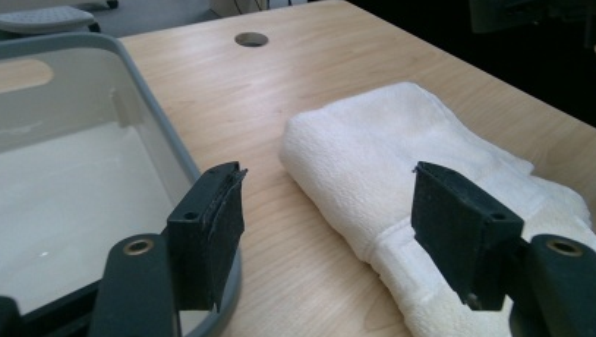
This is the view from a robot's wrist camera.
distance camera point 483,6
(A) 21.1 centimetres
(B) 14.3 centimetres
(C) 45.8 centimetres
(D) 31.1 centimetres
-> A
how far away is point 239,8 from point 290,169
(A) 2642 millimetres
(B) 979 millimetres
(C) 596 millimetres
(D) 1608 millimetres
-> D
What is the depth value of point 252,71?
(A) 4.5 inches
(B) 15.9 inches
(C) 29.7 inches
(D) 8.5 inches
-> B
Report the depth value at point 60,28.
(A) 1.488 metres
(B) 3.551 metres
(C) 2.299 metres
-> A
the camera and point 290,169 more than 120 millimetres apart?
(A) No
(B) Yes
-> B
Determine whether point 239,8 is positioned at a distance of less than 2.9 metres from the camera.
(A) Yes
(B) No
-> A
